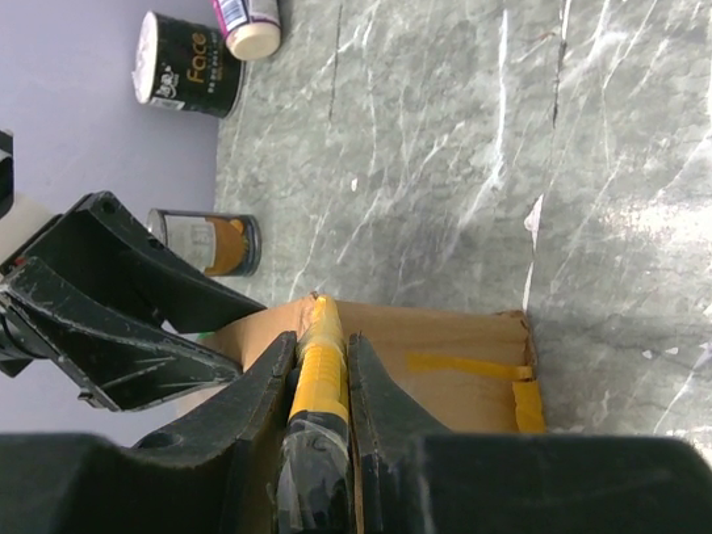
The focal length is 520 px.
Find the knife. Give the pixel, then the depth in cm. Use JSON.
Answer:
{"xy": [329, 323], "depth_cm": 14.8}

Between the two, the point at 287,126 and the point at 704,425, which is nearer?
the point at 704,425

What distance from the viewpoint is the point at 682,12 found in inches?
9.08

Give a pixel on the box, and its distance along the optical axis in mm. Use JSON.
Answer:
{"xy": [451, 365], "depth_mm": 246}

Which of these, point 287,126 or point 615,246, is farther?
point 287,126

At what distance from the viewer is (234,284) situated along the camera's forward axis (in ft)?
2.095

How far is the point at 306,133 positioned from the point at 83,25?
13.58 inches

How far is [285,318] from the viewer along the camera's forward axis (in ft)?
0.818

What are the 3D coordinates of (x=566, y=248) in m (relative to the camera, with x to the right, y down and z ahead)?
(0.111, -0.010, 0.274)

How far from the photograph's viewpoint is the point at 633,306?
0.805ft

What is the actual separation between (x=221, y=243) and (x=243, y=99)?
0.187 metres

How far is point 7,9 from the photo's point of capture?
571 mm

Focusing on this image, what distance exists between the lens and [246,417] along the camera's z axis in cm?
8.6

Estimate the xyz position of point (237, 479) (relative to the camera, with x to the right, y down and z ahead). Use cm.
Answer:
(-1.5, 2.8, 6.6)

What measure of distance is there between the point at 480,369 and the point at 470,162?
13.8 centimetres

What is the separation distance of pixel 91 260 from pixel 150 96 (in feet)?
1.210

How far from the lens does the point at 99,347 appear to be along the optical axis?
0.867 ft

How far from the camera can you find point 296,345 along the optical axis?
140 mm

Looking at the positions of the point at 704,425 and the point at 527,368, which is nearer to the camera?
the point at 704,425
